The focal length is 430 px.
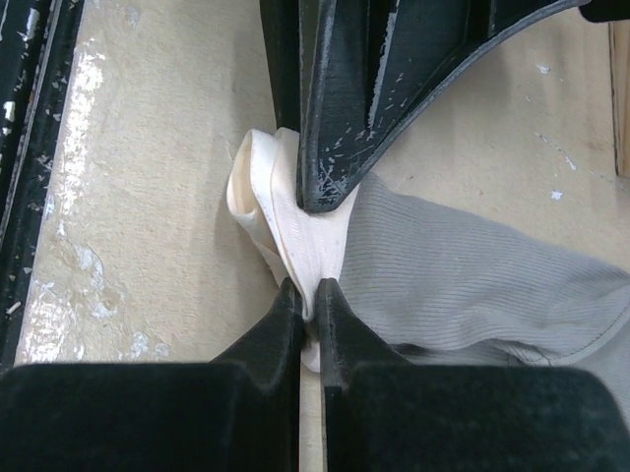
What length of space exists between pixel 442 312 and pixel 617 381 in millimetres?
102

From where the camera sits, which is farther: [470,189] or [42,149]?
[470,189]

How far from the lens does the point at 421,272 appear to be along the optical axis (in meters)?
0.18

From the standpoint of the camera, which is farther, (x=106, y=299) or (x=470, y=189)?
(x=470, y=189)

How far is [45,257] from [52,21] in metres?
0.09

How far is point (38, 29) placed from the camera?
6.42 inches

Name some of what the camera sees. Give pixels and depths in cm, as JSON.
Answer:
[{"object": "grey underwear", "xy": [501, 285], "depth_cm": 19.0}]

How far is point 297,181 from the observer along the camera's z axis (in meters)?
0.14

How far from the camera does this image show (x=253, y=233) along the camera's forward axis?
0.14 metres

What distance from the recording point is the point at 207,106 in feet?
0.58

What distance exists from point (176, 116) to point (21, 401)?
0.16 meters

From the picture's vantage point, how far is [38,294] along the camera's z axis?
5.87 inches

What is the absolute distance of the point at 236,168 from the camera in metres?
0.15

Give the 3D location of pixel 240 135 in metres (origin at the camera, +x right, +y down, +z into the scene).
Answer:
(-0.031, -0.042, 0.179)

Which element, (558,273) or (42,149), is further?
(558,273)

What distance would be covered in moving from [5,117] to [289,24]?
0.11 meters

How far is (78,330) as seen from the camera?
15.0cm

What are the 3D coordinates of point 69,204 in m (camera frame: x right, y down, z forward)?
(-0.091, -0.012, 0.157)
